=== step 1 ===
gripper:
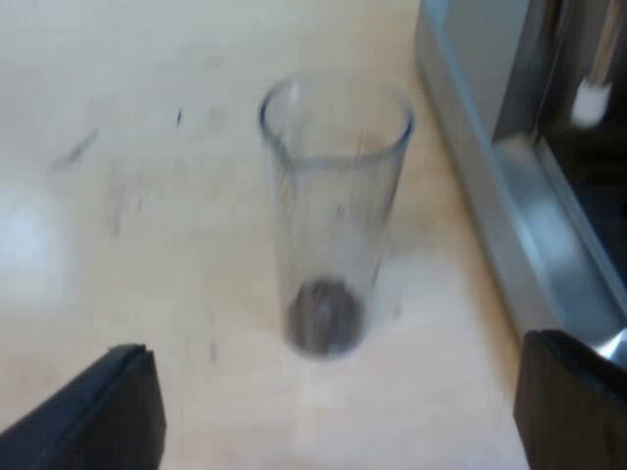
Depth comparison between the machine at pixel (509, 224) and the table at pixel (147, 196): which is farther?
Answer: Farther: the table
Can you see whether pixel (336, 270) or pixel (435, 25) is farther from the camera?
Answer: It would be pixel (435, 25).
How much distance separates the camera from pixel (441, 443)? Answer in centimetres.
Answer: It's about 24.6 centimeters away.
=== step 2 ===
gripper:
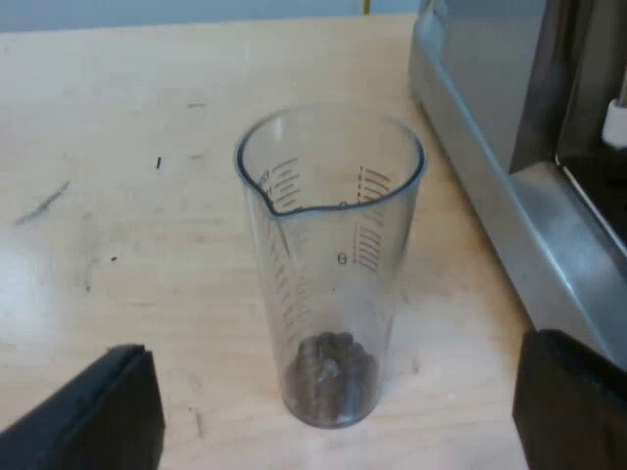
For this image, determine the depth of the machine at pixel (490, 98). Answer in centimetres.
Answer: That's 27.6 centimeters.
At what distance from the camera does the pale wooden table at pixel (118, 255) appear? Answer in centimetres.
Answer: 30.0 centimeters.
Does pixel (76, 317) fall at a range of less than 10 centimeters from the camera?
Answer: No.
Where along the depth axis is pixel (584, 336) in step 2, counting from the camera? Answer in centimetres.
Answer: Roughly 20.1 centimeters.
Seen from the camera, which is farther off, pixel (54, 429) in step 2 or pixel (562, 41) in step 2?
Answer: Pixel (562, 41) in step 2 is farther.
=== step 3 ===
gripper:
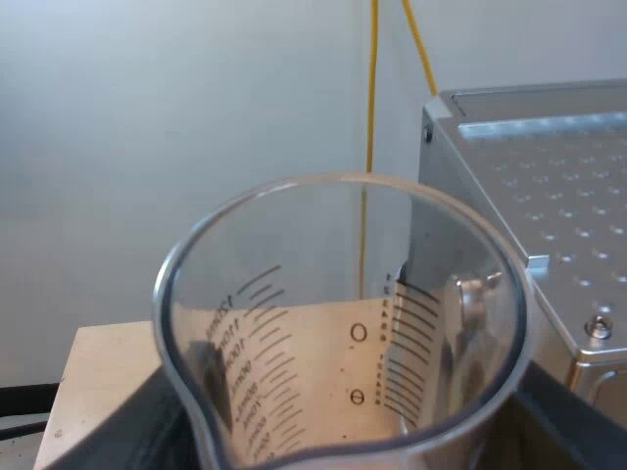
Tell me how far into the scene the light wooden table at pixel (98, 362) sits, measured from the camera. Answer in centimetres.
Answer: Roughly 68.5 centimeters.
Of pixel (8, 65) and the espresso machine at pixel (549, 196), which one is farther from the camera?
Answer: Pixel (8, 65) is the farther one.
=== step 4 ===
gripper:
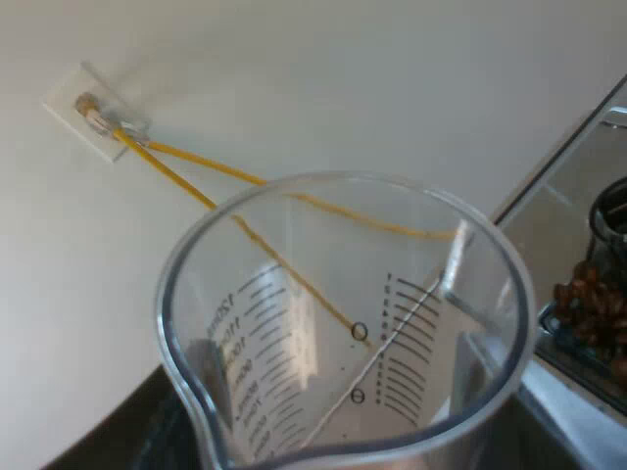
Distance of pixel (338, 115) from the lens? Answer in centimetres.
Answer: Estimated at 94.8 centimeters.
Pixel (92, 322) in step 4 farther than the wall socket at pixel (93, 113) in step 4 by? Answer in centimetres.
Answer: It's 15.5 centimeters deeper.
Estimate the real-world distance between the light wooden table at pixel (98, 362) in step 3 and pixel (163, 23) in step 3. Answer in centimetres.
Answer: About 61.1 centimeters.
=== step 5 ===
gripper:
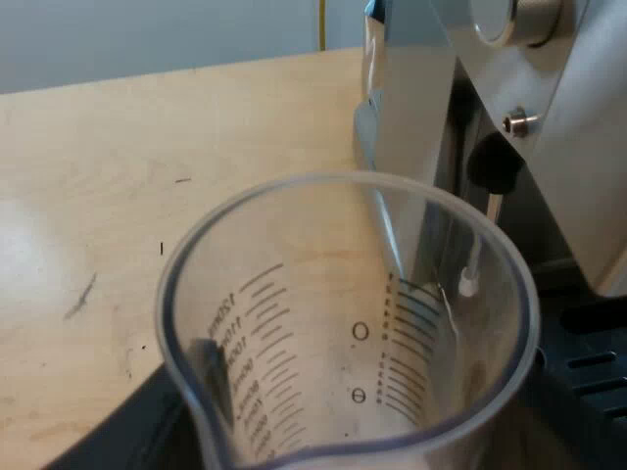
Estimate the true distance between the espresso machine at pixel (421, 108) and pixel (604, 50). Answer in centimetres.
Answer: My estimate is 16.2 centimeters.
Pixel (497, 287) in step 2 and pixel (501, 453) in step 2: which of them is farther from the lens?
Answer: Pixel (497, 287) in step 2 is farther.
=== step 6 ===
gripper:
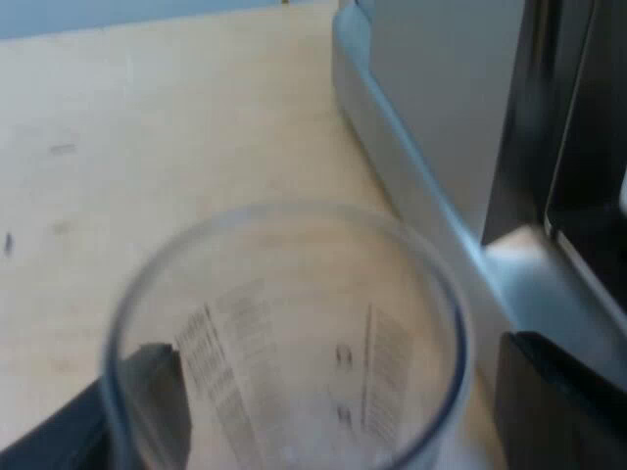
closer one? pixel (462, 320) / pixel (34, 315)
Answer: Pixel (462, 320) is closer.
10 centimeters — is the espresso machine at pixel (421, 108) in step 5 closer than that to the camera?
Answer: No.
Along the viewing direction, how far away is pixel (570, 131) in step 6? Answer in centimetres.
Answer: 16.2 centimeters from the camera.
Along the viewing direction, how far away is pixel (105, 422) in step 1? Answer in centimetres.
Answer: Estimated at 9.4 centimeters.
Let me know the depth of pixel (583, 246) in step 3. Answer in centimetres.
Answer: It's about 28.3 centimeters away.
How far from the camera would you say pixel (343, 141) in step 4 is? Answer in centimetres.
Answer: Estimated at 97.2 centimeters.
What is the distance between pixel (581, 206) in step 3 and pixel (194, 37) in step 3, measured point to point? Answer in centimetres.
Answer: My estimate is 87.3 centimeters.
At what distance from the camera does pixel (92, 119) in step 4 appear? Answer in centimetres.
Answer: The depth is 77.3 centimeters.
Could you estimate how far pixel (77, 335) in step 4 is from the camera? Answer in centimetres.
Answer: I'd estimate 92.6 centimeters.
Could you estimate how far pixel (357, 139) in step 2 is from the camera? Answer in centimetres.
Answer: About 18.5 centimeters from the camera.
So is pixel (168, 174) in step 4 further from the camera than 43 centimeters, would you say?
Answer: Yes.
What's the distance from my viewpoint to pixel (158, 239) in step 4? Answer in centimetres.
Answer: Roughly 90.6 centimeters from the viewpoint.
